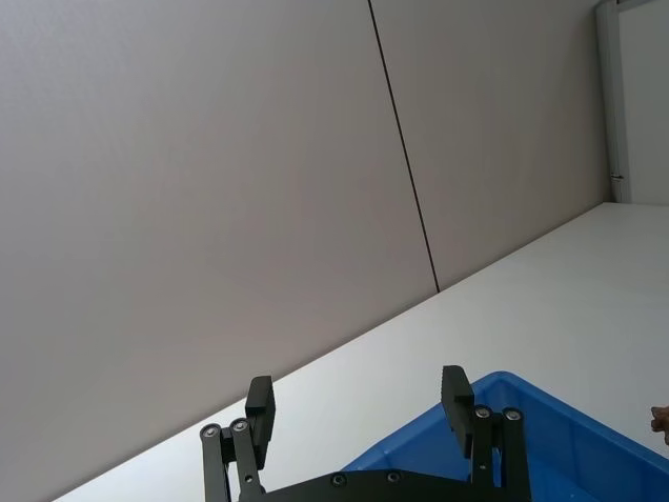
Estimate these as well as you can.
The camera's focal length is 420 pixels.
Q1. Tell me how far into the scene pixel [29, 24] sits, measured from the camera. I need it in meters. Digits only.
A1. 0.38

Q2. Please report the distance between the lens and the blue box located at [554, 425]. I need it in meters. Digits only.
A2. 0.30

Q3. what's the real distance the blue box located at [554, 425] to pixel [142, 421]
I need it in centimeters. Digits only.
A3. 42

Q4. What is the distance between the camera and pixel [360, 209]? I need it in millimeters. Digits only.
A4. 567

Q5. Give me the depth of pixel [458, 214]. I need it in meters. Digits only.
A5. 0.65

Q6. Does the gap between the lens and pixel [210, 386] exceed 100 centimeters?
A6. no

